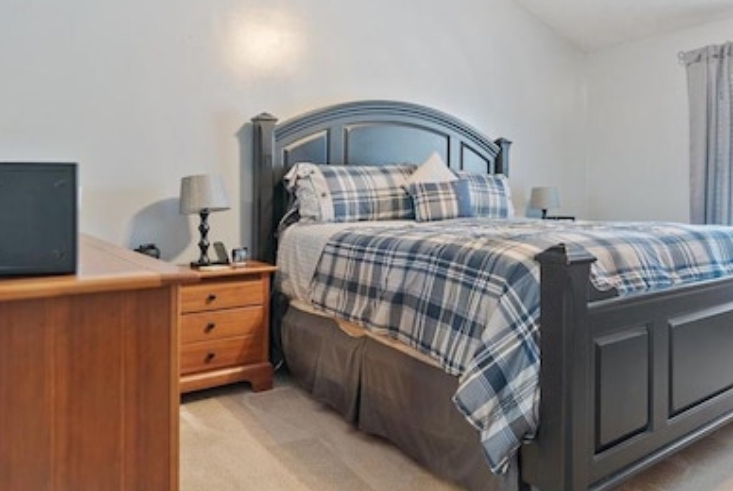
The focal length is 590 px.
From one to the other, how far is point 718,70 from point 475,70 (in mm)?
1871

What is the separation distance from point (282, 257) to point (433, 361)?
1.61 meters

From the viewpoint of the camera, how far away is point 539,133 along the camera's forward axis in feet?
16.7

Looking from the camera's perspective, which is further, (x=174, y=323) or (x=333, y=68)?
(x=333, y=68)

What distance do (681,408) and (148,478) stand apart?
176 centimetres

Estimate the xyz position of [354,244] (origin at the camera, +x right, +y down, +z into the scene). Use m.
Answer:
(-0.05, -0.01, 2.77)

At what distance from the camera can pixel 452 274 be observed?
2044 mm

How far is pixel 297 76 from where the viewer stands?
391 cm

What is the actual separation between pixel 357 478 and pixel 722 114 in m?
3.78

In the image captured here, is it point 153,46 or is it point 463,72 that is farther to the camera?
point 463,72

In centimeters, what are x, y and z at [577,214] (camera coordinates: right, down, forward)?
(199, -30, 540)

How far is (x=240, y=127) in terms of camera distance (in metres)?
3.75

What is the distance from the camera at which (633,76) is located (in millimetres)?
4894

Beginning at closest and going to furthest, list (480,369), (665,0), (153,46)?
1. (480,369)
2. (153,46)
3. (665,0)

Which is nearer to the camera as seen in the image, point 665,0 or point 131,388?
point 131,388

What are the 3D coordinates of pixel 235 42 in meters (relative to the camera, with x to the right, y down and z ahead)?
(-0.80, -1.26, 3.70)

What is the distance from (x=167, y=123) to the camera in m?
3.55

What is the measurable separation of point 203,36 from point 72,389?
2.97m

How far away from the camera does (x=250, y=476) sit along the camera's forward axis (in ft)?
7.60

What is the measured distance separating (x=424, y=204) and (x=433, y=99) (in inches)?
48.7

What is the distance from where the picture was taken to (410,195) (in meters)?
3.73

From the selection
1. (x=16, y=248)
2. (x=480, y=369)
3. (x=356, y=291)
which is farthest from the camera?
(x=356, y=291)

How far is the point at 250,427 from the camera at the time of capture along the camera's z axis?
2.80 meters
